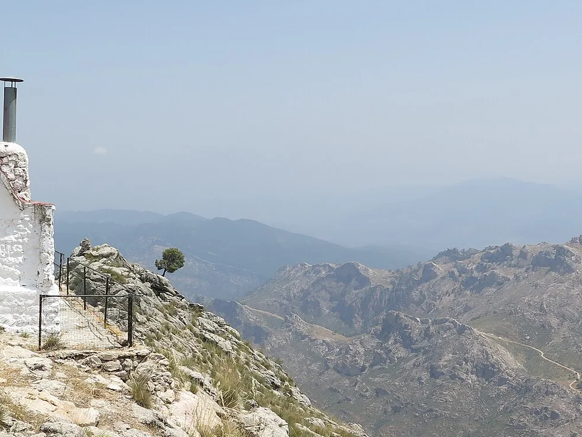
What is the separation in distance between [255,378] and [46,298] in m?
12.3

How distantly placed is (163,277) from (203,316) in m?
7.16

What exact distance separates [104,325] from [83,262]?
15.4 metres

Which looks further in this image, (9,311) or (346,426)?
(346,426)

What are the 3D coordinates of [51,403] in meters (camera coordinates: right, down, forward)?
(-4.56, 3.52, 12.04)

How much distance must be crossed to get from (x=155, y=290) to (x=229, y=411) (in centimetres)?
2105

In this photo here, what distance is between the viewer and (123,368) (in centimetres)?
1528

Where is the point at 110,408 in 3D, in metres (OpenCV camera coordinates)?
(-3.56, 3.74, 12.54)

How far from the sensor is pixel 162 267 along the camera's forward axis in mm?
54513

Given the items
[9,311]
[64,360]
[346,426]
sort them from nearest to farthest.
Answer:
1. [64,360]
2. [9,311]
3. [346,426]

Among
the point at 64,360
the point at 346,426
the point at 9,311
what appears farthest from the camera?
the point at 346,426

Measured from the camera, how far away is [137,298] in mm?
28351

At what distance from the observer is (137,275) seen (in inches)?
1439

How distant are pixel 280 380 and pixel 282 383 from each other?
0.85 meters

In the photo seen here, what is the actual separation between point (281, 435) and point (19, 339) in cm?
761

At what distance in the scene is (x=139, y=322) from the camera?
24912 millimetres

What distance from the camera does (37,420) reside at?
10978 millimetres

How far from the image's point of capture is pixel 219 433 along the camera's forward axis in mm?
14195

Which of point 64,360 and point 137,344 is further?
point 137,344

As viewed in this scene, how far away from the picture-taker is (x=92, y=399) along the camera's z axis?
42.2 feet

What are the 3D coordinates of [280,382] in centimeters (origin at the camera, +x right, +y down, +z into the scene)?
(-53, 806, 3201)

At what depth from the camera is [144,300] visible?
98.7 ft
